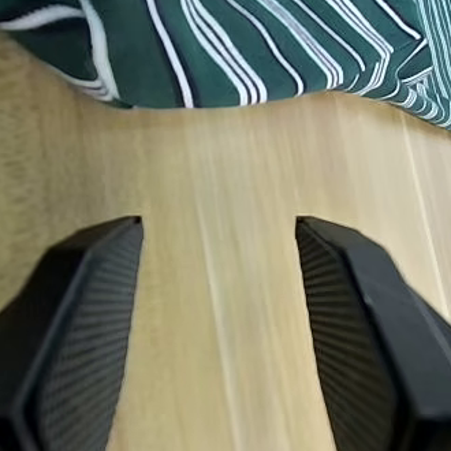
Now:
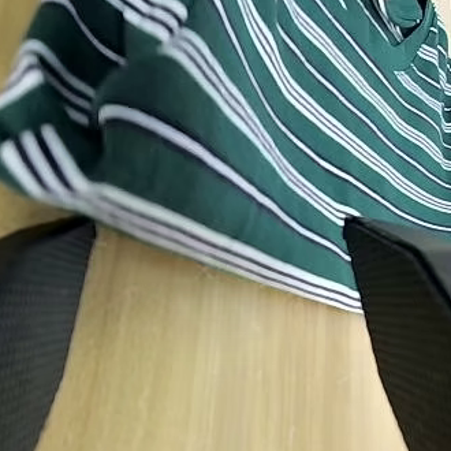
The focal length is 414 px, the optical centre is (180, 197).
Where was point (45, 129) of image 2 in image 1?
moved
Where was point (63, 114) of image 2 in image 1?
moved
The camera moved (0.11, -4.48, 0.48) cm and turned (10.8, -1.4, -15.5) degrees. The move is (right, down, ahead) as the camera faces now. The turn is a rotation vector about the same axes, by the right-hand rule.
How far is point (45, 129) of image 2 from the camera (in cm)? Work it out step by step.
In image 1: it moved, so can't triangulate
Depth by eye ≈ 10.2 cm
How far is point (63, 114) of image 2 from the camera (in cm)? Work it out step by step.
In image 1: it moved, so can't triangulate
Depth by eye ≈ 10.7 cm
